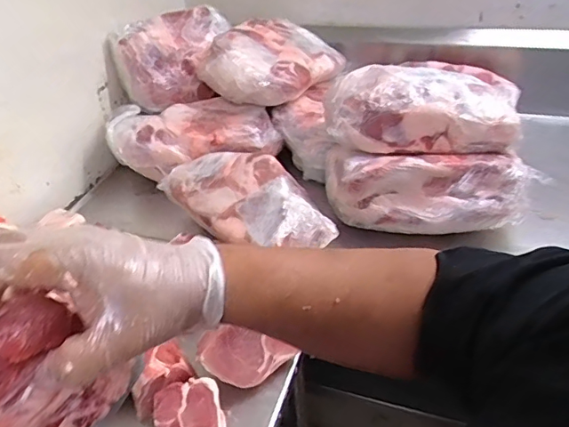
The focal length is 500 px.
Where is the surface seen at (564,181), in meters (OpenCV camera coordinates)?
(0.601, -0.070, 1.082)

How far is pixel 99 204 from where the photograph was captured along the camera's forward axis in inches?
46.36

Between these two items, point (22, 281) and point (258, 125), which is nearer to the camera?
point (22, 281)

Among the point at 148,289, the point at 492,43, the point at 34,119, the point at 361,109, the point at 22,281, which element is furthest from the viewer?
the point at 492,43

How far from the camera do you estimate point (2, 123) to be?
3.158 ft

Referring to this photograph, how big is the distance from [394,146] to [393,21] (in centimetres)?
61.7

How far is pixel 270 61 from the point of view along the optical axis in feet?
3.769

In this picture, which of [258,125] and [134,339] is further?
[258,125]

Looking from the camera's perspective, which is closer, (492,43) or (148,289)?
(148,289)

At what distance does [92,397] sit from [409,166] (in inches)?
27.95

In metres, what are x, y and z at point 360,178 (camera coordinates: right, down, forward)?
(0.138, -0.064, 0.912)

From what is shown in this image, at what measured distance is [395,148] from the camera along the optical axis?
0.940 m

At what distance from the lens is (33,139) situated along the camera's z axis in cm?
102.7

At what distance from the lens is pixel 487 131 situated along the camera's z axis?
941mm

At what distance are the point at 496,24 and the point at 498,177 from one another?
0.700 m

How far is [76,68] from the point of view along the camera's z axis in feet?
3.561

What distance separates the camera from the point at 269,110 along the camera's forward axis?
1.191m

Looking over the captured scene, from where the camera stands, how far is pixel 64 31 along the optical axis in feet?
3.400

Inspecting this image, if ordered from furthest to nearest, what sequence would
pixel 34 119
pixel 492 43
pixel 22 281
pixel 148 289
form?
pixel 492 43 → pixel 34 119 → pixel 148 289 → pixel 22 281

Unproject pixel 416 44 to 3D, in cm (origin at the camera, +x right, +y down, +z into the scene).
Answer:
(36.3, -46.3, 138.4)

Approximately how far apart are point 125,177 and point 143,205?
0.111 metres

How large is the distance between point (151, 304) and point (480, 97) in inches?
32.52

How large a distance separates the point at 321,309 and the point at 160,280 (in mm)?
127
